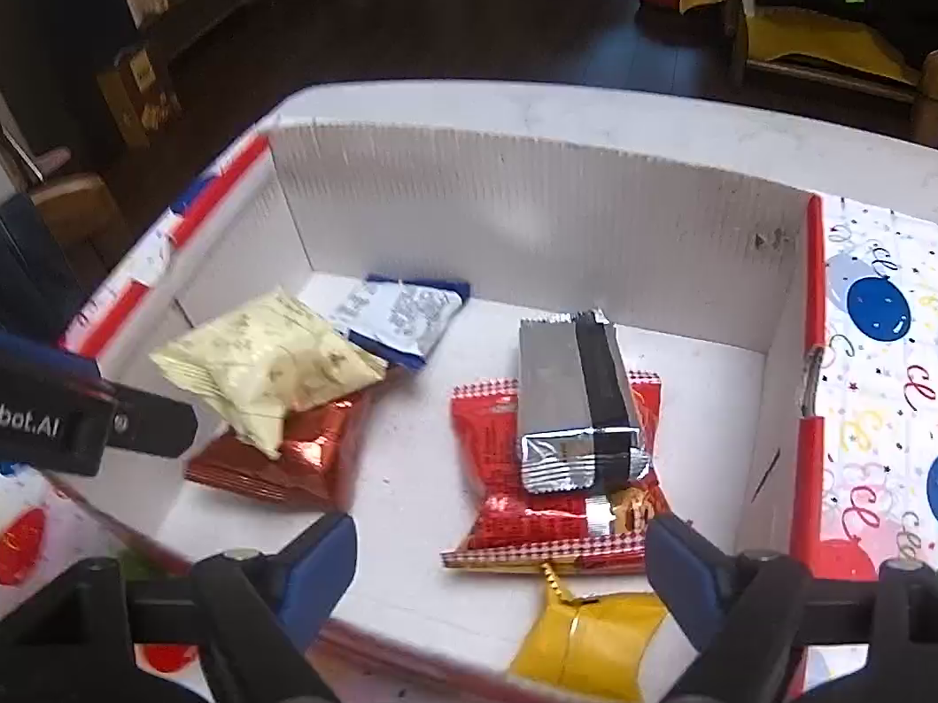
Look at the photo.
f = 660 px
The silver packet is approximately 4.7cm in width.
